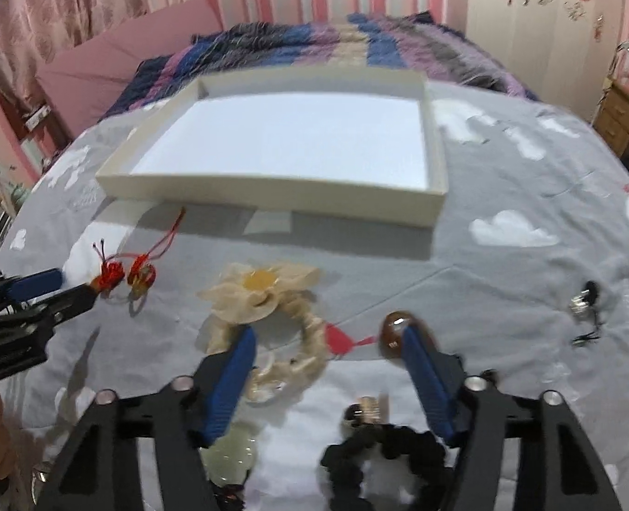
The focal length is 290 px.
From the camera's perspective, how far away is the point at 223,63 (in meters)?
1.208

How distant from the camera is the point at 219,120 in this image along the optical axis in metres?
0.317

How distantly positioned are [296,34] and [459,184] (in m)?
1.584

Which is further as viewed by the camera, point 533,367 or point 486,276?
point 486,276

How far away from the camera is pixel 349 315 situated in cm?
16.1

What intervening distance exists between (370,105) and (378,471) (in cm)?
34.5

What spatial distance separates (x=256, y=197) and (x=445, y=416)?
18.5 centimetres

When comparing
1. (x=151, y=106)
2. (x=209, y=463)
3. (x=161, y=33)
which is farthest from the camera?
(x=161, y=33)

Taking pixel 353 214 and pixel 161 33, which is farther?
pixel 161 33

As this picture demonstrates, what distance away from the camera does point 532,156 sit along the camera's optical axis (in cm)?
22.8

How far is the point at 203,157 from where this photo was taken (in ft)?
0.888

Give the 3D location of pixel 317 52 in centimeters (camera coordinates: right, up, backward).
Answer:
(0.2, 97.1, -111.2)

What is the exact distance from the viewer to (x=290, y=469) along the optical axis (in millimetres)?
114

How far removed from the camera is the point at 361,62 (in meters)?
0.960

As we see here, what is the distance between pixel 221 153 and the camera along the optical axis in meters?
0.270

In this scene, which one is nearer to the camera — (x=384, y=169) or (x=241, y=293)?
(x=241, y=293)

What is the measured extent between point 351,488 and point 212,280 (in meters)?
0.151

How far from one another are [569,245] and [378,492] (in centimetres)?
22.9

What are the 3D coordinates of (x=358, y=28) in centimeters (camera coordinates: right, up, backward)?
(27.2, 148.9, -141.7)

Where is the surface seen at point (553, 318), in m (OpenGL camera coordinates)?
(0.160, -0.043, -0.139)

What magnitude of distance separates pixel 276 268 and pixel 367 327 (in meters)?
0.066

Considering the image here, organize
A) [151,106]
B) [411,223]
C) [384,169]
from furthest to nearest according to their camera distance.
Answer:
1. [151,106]
2. [384,169]
3. [411,223]

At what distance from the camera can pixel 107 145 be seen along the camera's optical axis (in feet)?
1.125
